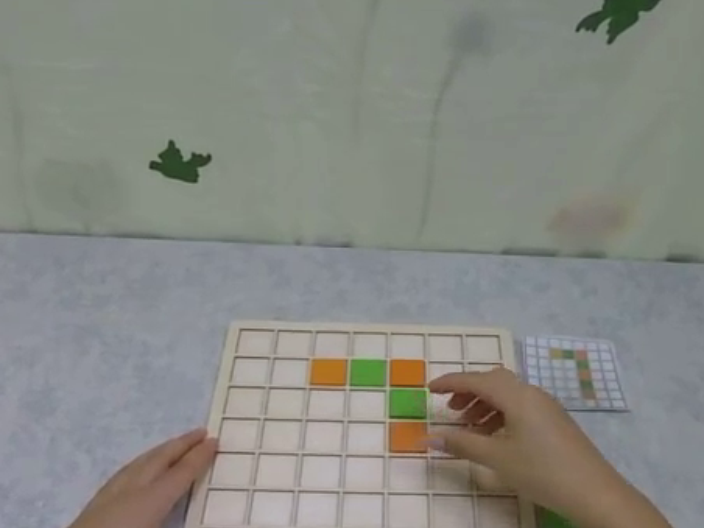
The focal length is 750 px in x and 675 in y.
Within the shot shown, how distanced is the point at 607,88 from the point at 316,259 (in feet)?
0.920

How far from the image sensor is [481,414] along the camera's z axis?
500 millimetres

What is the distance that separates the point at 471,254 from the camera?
0.661 meters

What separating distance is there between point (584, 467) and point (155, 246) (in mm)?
425

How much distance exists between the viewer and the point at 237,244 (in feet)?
2.197

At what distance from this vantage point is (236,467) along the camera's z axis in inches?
19.66

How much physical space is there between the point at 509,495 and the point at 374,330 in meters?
0.177

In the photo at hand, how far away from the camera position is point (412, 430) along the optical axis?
52.0 cm

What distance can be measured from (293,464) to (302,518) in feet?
0.141

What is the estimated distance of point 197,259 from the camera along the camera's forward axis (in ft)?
2.150

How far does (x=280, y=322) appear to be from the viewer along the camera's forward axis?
0.595 meters

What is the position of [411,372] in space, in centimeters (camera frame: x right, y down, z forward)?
(4.5, 9.1, 55.6)

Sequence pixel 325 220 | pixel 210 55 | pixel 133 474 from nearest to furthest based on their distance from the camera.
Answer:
1. pixel 133 474
2. pixel 210 55
3. pixel 325 220

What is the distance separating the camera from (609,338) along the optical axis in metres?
0.585

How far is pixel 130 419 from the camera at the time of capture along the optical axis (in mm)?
533

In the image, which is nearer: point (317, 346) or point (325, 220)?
point (317, 346)

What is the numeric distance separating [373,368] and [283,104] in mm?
227

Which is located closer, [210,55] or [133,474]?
[133,474]

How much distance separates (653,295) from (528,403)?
241 mm

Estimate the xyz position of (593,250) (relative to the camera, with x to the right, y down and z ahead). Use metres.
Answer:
(0.216, -0.014, 0.658)

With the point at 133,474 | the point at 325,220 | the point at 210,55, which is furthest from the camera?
the point at 325,220

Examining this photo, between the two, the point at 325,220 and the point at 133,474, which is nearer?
the point at 133,474

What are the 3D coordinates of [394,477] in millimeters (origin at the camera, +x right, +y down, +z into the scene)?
(28, 160, 497)
